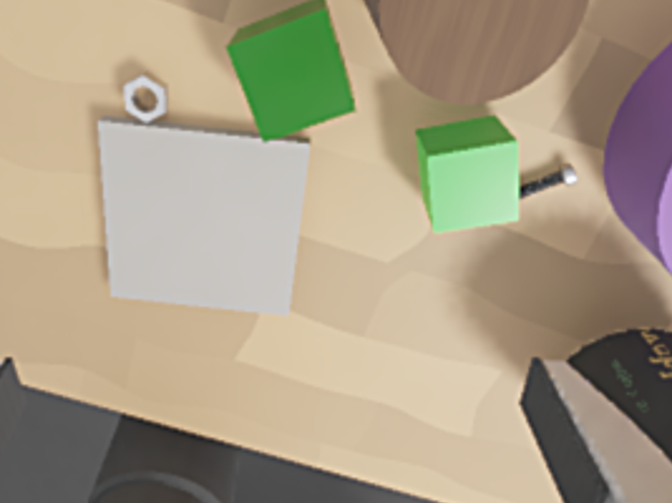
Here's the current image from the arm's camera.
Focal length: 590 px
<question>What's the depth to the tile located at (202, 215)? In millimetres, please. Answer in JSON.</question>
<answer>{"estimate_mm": 260}</answer>
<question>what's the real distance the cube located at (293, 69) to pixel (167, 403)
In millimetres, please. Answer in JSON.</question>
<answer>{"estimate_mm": 211}</answer>
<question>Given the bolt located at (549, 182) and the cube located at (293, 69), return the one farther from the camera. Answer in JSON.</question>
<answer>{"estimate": "bolt"}</answer>
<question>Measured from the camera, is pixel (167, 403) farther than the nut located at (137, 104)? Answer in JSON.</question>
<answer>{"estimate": true}</answer>
